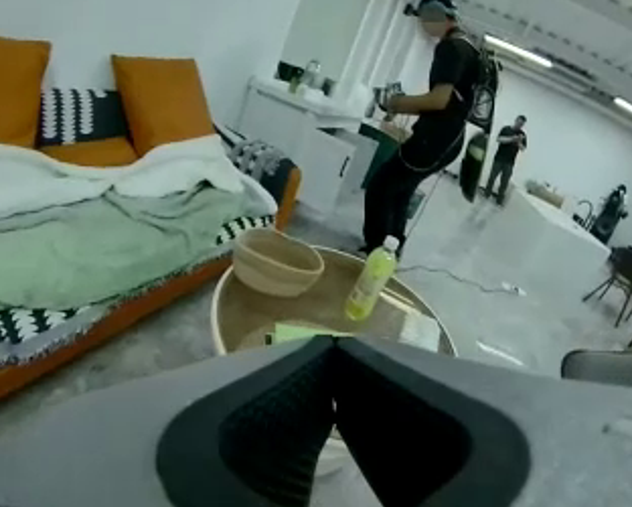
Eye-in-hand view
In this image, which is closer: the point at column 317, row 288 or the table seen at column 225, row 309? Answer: table seen at column 225, row 309
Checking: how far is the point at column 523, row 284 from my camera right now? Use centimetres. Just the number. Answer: 239.0
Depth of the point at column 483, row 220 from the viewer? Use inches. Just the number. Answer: 147.2
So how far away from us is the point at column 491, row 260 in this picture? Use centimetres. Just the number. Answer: 263.0
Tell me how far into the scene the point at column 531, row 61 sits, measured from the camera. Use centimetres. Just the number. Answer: 369.7
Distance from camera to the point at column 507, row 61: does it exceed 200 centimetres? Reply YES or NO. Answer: YES
